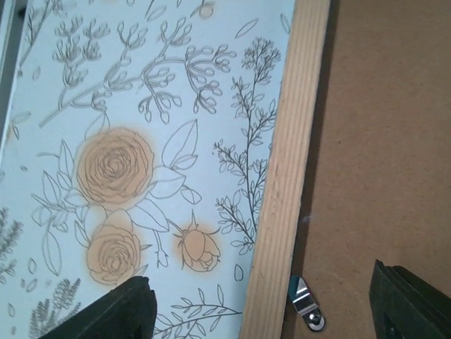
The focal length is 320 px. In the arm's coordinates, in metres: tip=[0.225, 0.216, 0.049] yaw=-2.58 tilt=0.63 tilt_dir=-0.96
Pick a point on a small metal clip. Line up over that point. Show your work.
Small metal clip: at (301, 297)
Spot straight below the gripper: (265, 284)
Gap right in the picture ≈ 0.014 m
Gap up in the picture ≈ -0.006 m
Picture right, in the arm's axes = (cos(yaw), sin(yaw)) = (cos(-2.58), sin(-2.58)) = (-0.846, -0.533)
Picture up, in the arm's axes = (-sin(yaw), cos(yaw)) = (0.533, -0.846)
Move = gap right * picture right + gap up * picture up = 0.014 * (-0.846, -0.533) + (-0.006) * (0.533, -0.846) = (-0.015, -0.002) m
Goal = tip + move = (0.225, 0.216) + (-0.015, -0.002) = (0.210, 0.214) m
Distance to move = sqrt((-0.015)^2 + (-0.002)^2) = 0.015 m
Lined up already (within 0.02 m)? 0.015 < 0.02, so yes
